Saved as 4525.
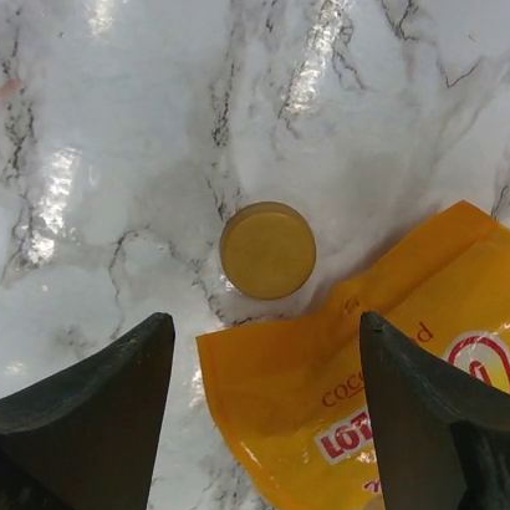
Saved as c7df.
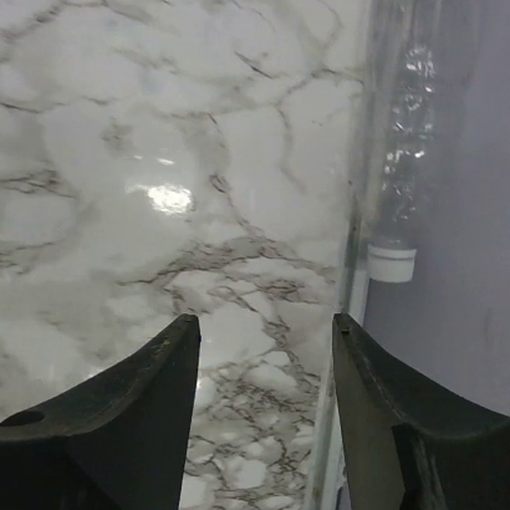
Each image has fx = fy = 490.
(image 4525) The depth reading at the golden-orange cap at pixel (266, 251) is 19.9 cm.
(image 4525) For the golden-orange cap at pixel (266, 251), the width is 3.9 cm.
